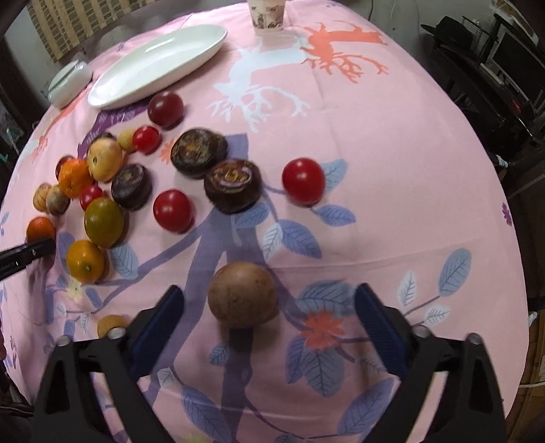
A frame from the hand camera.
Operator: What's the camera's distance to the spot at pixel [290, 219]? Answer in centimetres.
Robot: around 15.7 centimetres
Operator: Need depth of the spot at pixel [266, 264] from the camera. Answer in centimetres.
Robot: around 14.6 centimetres
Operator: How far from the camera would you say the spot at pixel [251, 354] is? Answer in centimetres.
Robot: around 12.2 centimetres
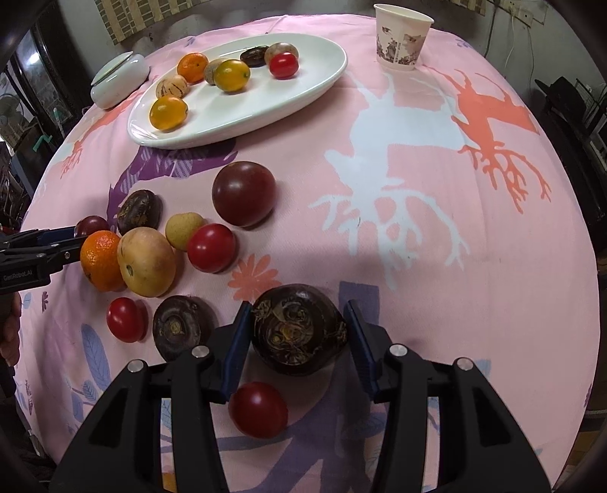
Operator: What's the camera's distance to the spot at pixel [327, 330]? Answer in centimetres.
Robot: around 9.9 centimetres
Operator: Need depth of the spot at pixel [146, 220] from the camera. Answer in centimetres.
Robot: around 14.6 centimetres
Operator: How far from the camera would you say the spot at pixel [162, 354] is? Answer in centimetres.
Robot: around 10.8 centimetres
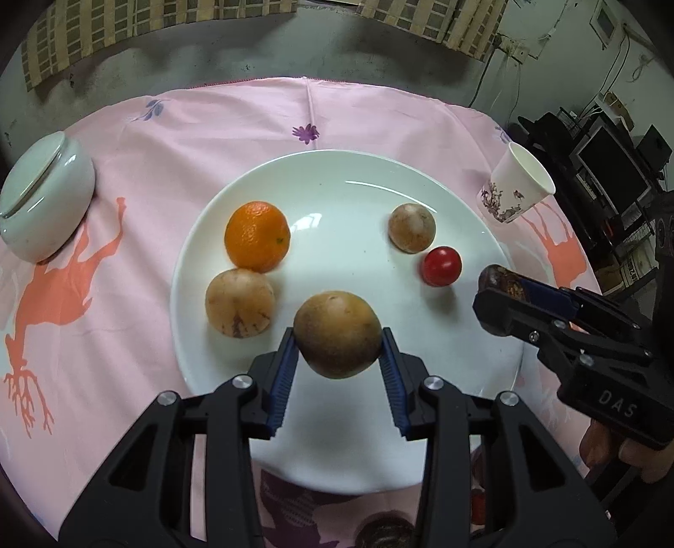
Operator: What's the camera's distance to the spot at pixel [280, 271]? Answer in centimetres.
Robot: around 18.1 centimetres
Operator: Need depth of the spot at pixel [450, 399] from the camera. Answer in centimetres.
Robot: around 6.8 centimetres
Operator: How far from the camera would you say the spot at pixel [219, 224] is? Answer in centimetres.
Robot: around 16.5 centimetres
